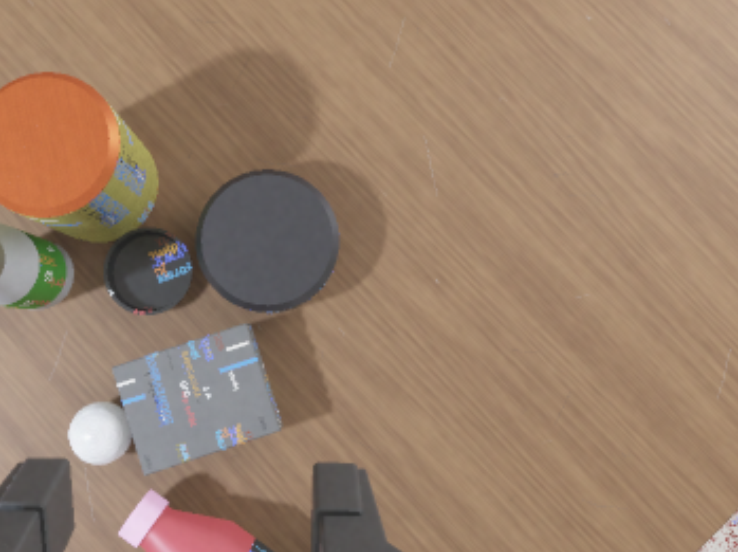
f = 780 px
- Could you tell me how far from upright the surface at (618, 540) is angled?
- 90 degrees
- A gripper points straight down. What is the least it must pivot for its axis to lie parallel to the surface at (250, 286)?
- 90 degrees
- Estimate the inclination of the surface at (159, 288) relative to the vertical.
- 90 degrees
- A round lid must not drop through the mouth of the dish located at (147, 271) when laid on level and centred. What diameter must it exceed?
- 1.9 inches
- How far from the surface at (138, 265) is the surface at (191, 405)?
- 3.8 inches
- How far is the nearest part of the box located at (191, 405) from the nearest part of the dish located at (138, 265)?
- 0.9 inches
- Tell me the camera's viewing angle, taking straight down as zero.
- 6 degrees
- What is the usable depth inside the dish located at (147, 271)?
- 0.4 inches
